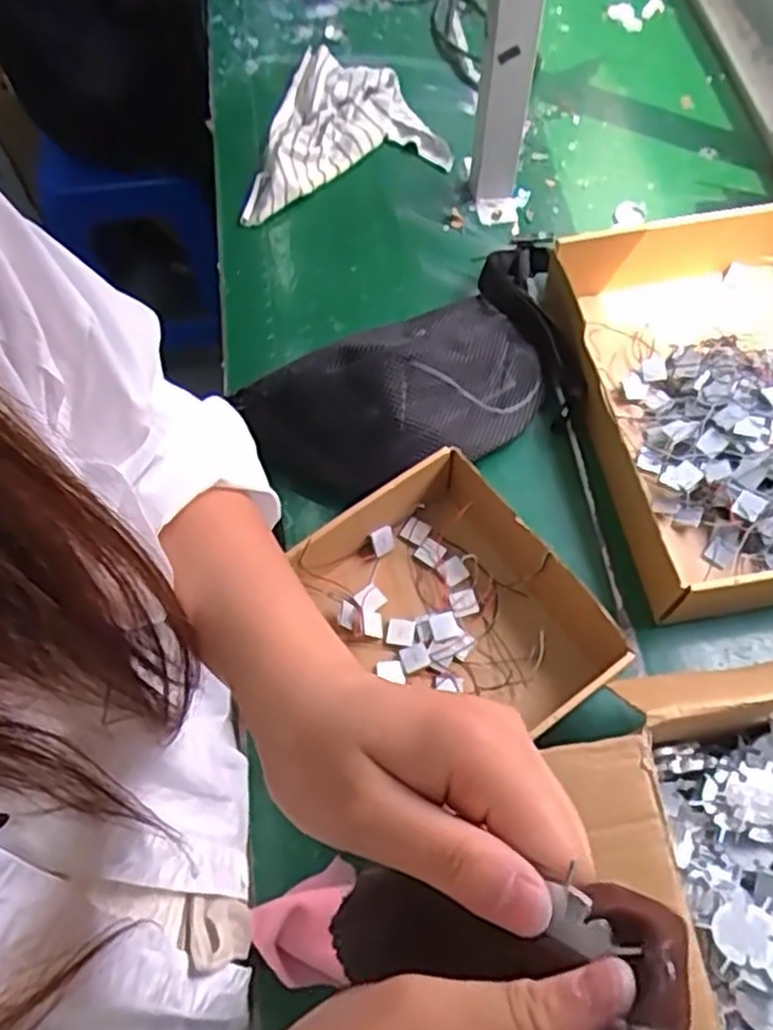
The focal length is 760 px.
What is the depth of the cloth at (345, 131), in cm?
83.3
